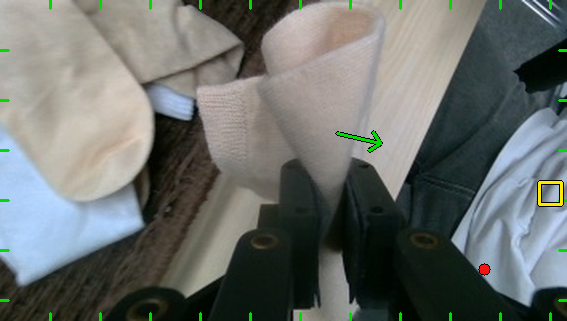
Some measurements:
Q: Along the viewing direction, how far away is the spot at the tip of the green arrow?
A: About 12.1 in from the camera.
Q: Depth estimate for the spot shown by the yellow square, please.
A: Estimated at 13.7 in.
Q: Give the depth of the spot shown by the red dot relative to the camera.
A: 13.8 in or so.
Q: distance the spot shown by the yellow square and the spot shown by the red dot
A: approx 4.1 in
